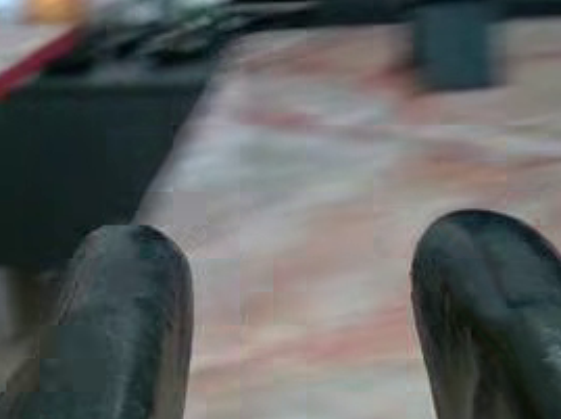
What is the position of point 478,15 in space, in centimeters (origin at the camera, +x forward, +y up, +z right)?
(63.3, 14.3, 14.6)

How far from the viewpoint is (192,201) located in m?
0.466

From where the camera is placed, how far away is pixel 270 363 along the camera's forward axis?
1.034ft

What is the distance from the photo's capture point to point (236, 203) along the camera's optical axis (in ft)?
1.503

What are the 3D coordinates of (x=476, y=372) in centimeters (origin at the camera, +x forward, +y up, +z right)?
(7.9, -1.5, 1.8)

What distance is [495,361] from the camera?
0.243ft

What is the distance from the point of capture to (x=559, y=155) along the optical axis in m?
0.487

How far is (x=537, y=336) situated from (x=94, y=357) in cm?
3.7

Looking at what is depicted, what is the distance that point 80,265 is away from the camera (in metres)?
0.091

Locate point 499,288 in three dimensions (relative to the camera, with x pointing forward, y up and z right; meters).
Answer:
(0.083, -0.008, 0.021)

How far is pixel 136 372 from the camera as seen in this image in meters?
0.067

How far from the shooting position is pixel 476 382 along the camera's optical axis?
8.0 centimetres

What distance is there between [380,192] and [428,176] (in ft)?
0.112

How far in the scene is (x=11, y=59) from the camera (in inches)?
33.73
